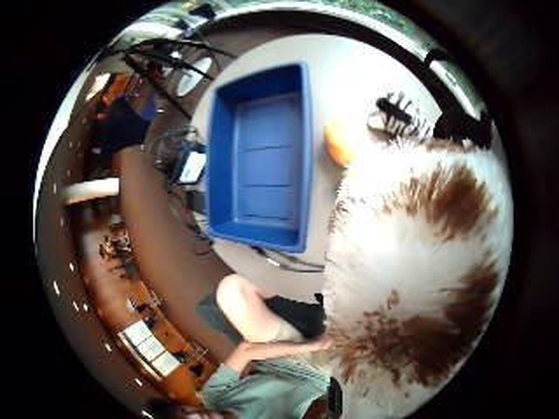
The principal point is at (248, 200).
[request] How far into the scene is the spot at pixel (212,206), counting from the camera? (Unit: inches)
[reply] 13.4 in.
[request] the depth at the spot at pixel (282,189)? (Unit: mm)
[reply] 332 mm.
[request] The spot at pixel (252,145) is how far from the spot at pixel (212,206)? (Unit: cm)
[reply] 19.9 cm.
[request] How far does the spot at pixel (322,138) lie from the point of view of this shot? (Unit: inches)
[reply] 10.6 in.
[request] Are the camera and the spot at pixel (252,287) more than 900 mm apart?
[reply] No.
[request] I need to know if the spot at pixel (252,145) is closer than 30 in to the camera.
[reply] Yes.
